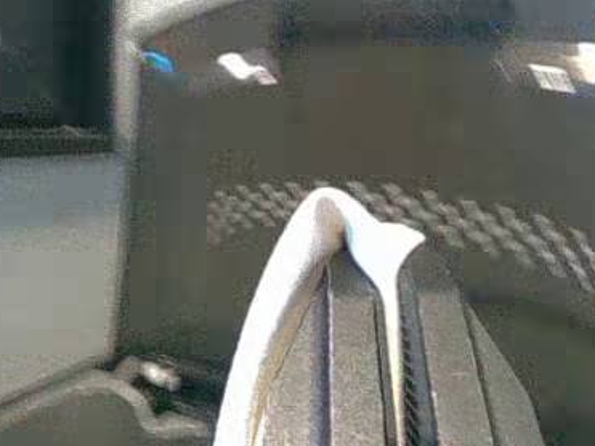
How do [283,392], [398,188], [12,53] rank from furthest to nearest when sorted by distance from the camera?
[12,53] > [398,188] > [283,392]

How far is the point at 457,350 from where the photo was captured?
0.08m

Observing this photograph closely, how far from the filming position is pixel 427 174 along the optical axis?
381 millimetres

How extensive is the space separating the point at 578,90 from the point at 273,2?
0.20 m

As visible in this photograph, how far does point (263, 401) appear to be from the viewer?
0.08 metres

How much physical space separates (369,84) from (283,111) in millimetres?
66

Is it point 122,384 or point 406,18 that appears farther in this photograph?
point 122,384

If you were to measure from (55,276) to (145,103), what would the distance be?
0.24m

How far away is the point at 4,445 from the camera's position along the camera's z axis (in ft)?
1.39

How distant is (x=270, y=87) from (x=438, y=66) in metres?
0.12

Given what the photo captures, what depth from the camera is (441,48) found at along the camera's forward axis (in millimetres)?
366

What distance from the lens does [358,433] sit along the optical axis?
0.07 meters

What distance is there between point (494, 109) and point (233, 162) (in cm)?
18.6

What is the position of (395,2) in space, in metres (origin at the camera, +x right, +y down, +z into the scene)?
(0.058, -0.132, 0.376)

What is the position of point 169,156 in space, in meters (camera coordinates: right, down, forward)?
(-0.095, -0.050, 0.482)

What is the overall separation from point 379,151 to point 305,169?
5.5 cm

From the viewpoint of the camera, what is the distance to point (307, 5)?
0.41 metres

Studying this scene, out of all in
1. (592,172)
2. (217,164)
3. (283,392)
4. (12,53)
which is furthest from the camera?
(12,53)

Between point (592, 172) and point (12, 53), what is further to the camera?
point (12, 53)

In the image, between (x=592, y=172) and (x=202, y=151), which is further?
(x=202, y=151)

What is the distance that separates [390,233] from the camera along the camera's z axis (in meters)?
0.10

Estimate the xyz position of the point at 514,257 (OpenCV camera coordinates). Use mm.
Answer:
(120, 19, 359)

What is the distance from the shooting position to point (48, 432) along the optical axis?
1.455 feet
